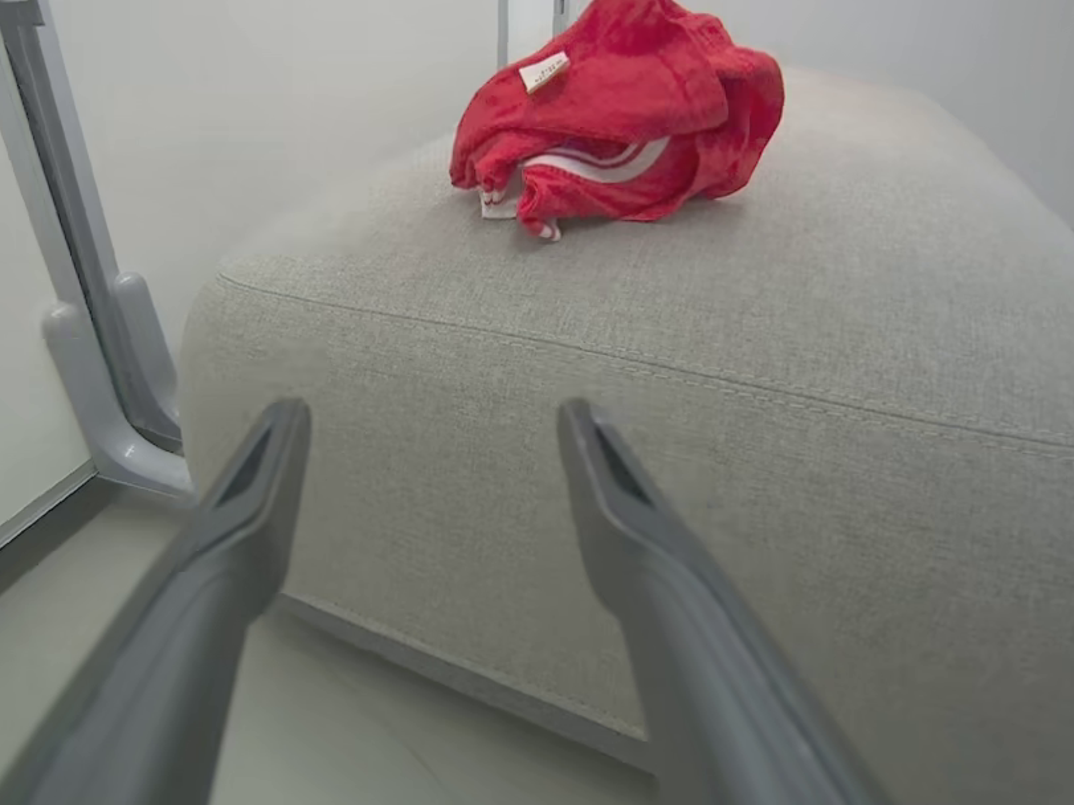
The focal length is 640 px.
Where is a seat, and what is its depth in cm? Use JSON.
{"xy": [797, 352], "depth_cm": 27.3}
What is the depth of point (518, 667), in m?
0.374
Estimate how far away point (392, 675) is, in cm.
53.3
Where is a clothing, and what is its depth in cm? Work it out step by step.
Position in the image: (638, 102)
Endpoints: (511, 214), (733, 42)
Size in the image = √((733 - 511)² + (214 - 42)²) = 281 px
Real size ≈ 14.2 cm
Depth = focal length × real size / size in the image = 640 × 14.2 / 281 = 32.3 cm
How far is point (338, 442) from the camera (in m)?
0.358
